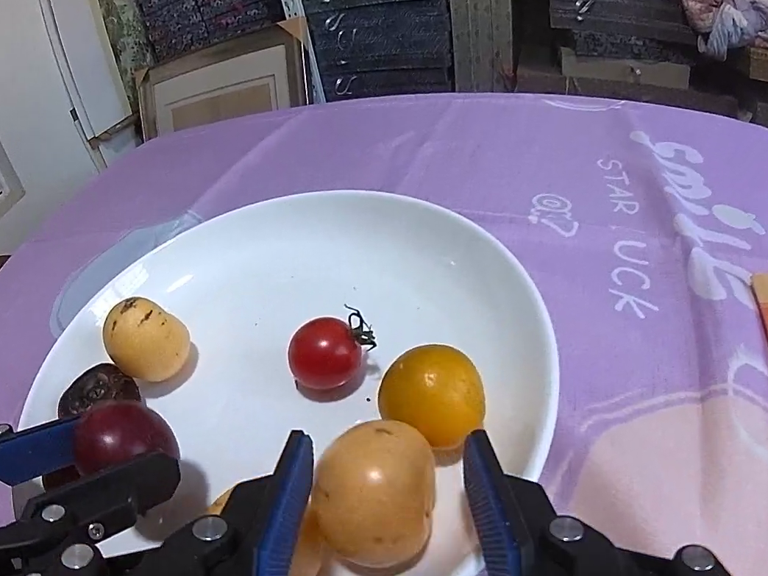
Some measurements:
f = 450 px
**Question:** Along the camera's left-right direction, which way would the cherry tomato located at (324, 352) have to move to get farther from the dark red plum: right or left?
**Answer:** right

**Question:** To tow the dark red plum toward the nearer side edge of the picture, do you pull it right?
**Answer:** no

**Question:** Calling sorted(objects, key=lambda o: o.y) on pixel coordinates with y pointing down, which is first, the cherry tomato located at (324, 352) or the tan round fruit located at (374, 503)?
**Answer:** the cherry tomato

